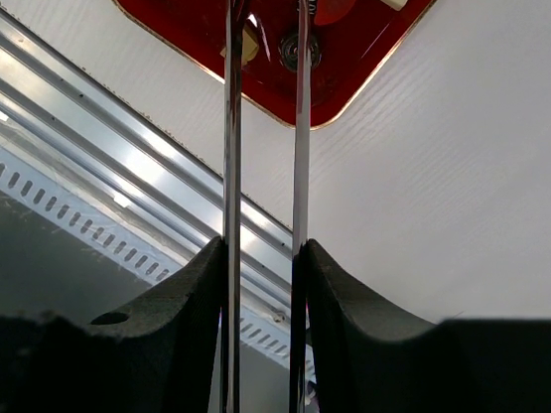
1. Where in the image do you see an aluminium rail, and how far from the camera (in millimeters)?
<101, 148>, 289 mm
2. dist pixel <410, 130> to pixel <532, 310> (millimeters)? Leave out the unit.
224
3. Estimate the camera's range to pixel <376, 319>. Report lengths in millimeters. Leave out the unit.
73
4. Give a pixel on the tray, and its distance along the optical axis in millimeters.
<349, 68>, 248 mm
